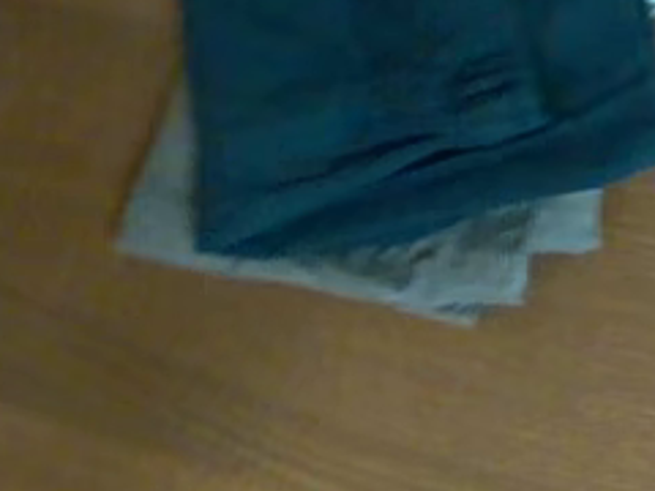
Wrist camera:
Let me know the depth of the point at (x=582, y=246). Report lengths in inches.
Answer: 20 inches
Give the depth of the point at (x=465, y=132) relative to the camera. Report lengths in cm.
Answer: 49 centimetres
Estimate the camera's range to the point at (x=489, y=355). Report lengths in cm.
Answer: 51 centimetres
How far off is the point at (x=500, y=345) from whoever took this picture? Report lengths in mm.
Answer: 511 millimetres
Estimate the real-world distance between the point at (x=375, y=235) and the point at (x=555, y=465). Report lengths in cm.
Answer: 16 centimetres
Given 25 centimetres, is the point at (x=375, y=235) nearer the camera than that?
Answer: nope
